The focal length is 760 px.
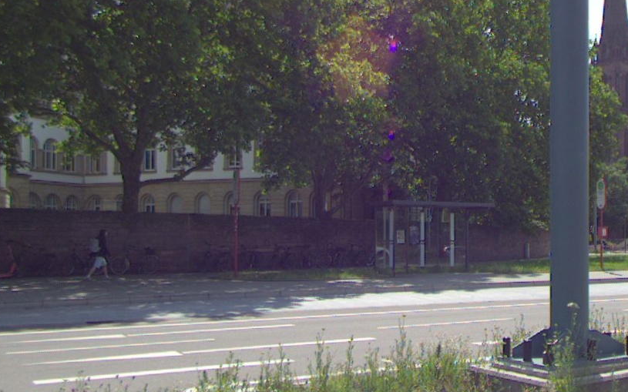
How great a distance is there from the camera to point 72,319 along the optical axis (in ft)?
49.4

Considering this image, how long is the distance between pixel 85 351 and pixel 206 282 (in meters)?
11.5

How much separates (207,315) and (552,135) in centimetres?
1037

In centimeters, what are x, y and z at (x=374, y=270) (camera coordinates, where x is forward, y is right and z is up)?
(2563, 207, -244)

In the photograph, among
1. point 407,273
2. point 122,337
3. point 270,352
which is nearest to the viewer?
point 270,352

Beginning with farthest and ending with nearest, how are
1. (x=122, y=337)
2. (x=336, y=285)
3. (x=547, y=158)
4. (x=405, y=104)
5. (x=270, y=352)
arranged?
(x=405, y=104)
(x=336, y=285)
(x=122, y=337)
(x=270, y=352)
(x=547, y=158)

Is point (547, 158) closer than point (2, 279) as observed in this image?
Yes

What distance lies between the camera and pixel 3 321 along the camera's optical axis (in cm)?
1529

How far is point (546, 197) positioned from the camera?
618 centimetres

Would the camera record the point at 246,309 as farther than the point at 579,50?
Yes

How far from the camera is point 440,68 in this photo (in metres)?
30.9

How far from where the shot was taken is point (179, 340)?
36.5 ft

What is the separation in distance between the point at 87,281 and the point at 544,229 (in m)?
17.9

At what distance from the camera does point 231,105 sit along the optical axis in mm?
25467

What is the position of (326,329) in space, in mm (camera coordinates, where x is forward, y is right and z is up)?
(12234, 209, -2068)

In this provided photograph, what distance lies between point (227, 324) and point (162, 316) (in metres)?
2.54

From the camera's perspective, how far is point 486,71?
122ft

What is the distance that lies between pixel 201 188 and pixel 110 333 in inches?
2086

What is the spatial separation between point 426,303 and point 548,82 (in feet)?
38.3

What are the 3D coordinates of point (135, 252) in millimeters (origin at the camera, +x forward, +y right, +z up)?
(28708, -6504, -2039)

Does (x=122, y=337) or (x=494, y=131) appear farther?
(x=494, y=131)

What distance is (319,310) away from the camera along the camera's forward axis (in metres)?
16.0

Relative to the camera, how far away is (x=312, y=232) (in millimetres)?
35376
